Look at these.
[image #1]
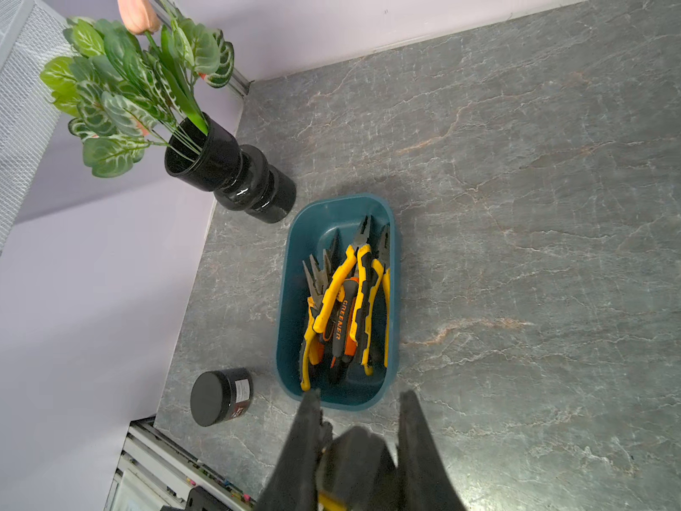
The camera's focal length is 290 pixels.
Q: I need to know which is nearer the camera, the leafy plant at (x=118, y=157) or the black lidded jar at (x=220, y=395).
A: The leafy plant is in front.
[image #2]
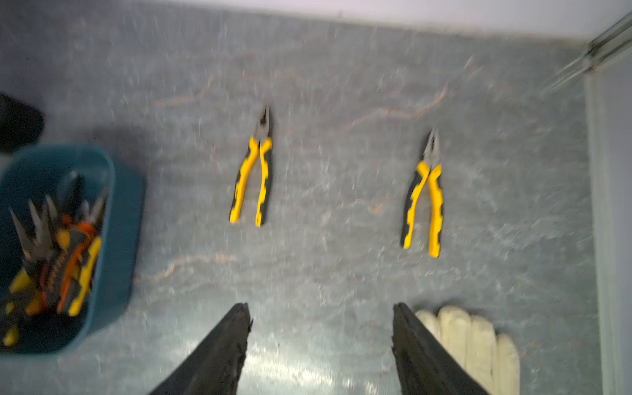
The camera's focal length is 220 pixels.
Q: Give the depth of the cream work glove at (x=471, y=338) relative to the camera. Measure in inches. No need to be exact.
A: 11 in.
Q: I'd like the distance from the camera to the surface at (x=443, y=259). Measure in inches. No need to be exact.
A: 12 in, roughly.
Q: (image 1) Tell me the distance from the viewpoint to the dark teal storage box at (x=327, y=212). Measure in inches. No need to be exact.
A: The dark teal storage box at (x=327, y=212) sits about 16 in away.
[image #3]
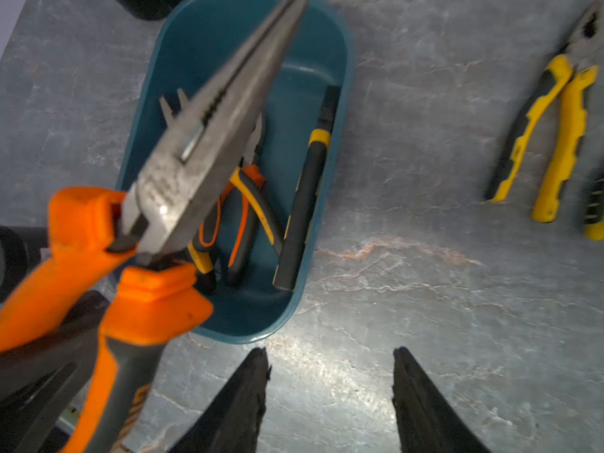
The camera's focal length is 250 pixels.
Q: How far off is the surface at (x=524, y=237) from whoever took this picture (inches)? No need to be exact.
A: About 8 in.
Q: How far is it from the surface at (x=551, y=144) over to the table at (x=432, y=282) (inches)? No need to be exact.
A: They're about 6 in apart.
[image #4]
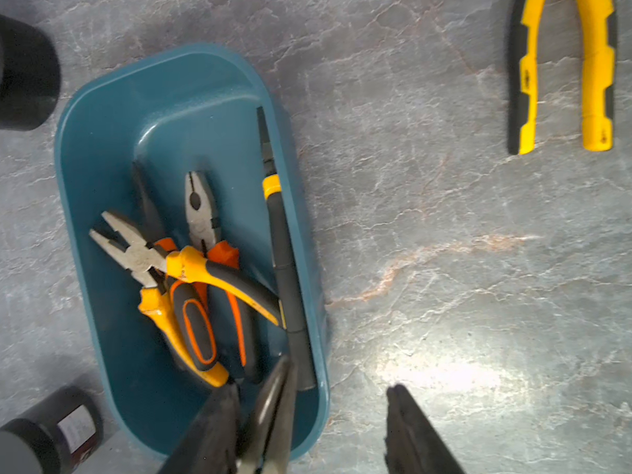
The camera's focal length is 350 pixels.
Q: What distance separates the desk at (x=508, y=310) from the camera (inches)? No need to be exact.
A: Approximately 9 in.
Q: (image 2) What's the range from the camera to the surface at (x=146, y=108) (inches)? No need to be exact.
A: Close to 15 in.
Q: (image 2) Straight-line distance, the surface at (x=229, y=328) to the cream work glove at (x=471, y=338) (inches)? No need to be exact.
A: About 13 in, straight-line.
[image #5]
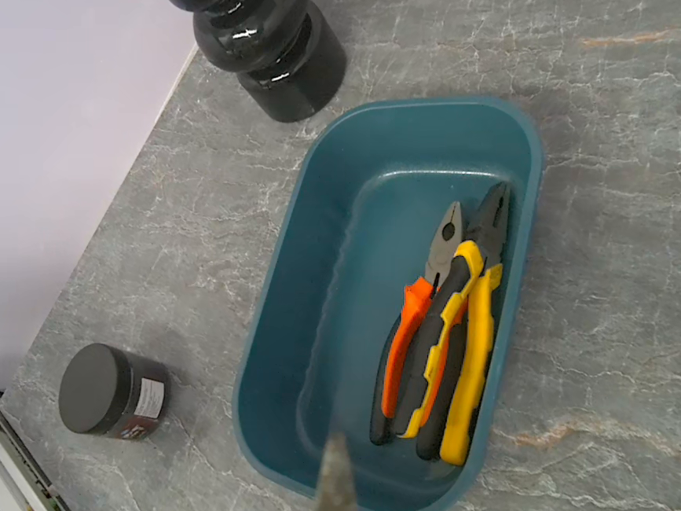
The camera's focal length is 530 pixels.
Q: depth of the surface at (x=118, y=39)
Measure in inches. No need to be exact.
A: Looks like 24 in.
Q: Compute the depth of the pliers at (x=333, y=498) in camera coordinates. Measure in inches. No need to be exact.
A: Looks like 3 in.
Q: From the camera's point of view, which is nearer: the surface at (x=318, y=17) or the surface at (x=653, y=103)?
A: The surface at (x=653, y=103), I think.
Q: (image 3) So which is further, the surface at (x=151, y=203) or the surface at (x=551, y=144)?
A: The more distant is the surface at (x=551, y=144).
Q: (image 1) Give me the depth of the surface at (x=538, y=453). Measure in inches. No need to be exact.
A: I'd estimate 11 in.
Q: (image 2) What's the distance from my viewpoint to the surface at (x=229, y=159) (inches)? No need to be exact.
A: The surface at (x=229, y=159) sits about 14 in away.
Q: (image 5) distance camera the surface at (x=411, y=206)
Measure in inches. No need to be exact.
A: Close to 16 in.
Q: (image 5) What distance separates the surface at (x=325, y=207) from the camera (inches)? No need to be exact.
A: It's roughly 16 in from the lens.
